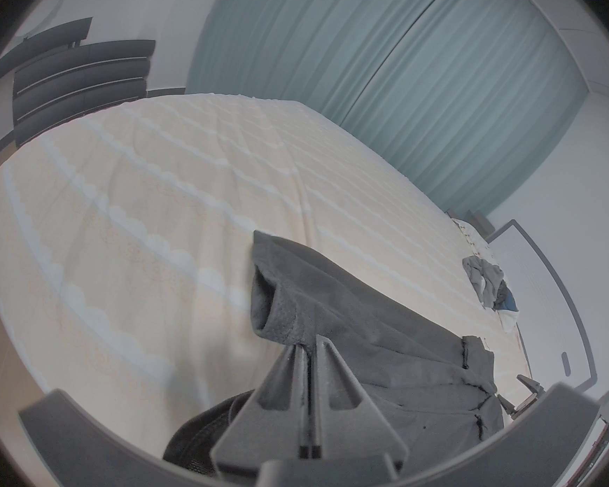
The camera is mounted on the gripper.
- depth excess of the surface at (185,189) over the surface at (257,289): 27 mm
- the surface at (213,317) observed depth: 118 mm
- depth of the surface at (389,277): 259 mm
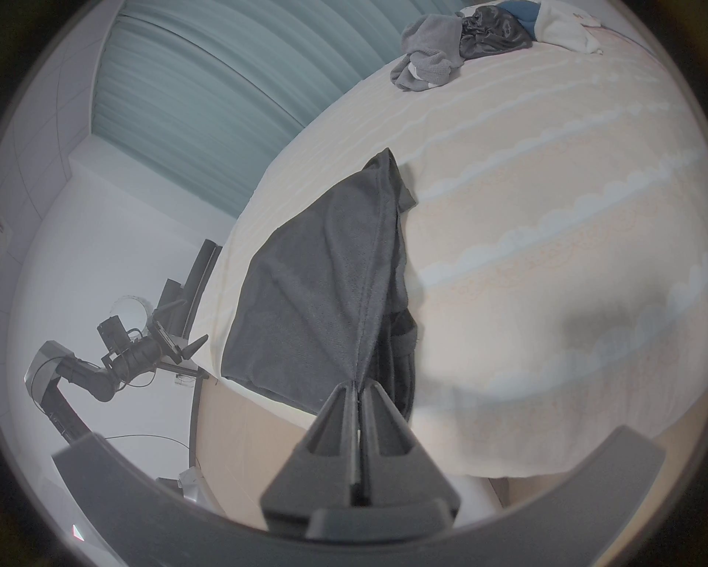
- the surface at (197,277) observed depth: 1821 mm
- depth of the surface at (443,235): 128 mm
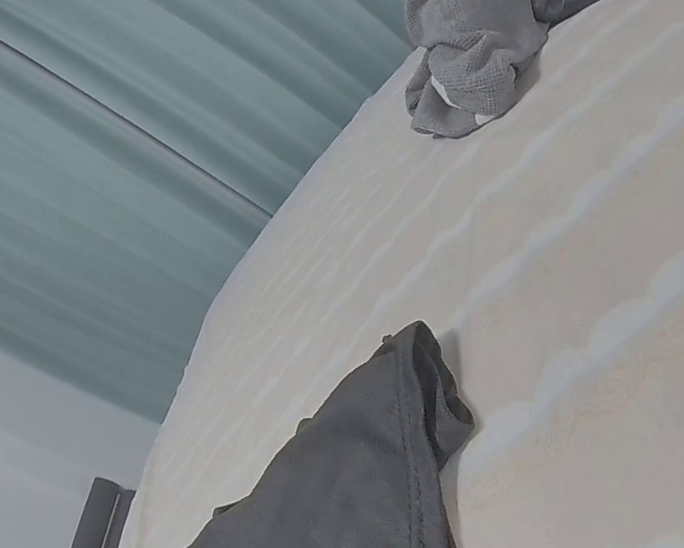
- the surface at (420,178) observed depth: 396 mm
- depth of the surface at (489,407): 159 mm
